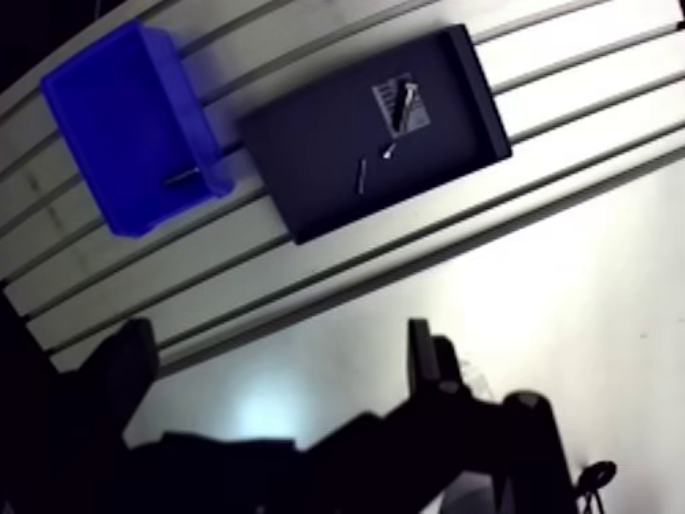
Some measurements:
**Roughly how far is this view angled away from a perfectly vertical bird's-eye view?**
Approx. 20°.

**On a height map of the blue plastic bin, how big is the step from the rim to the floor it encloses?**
Approx. 3 inches.

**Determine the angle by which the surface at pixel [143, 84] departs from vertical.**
Approx. 87°.

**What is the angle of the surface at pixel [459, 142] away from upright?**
Approx. 88°.

